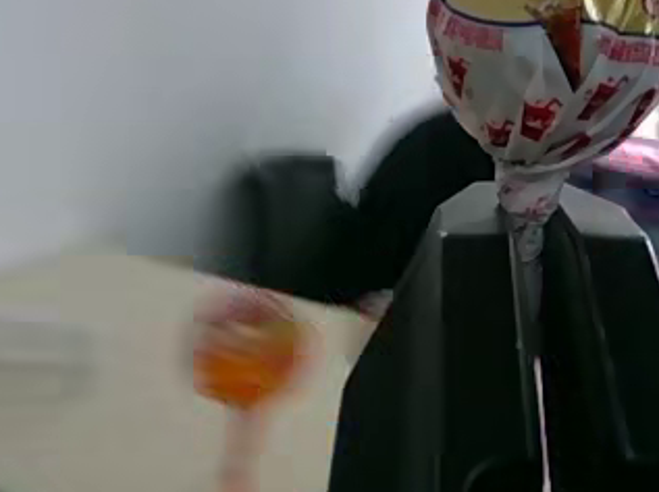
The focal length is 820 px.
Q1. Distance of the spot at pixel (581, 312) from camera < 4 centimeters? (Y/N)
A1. N

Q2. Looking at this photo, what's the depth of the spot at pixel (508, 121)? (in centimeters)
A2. 7.9 centimeters

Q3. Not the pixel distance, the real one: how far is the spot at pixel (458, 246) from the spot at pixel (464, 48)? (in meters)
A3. 0.021 meters

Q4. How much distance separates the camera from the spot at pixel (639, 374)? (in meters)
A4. 0.063 meters

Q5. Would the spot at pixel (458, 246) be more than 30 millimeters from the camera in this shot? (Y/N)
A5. Y

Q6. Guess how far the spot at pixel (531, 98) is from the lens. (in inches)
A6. 3.0 inches

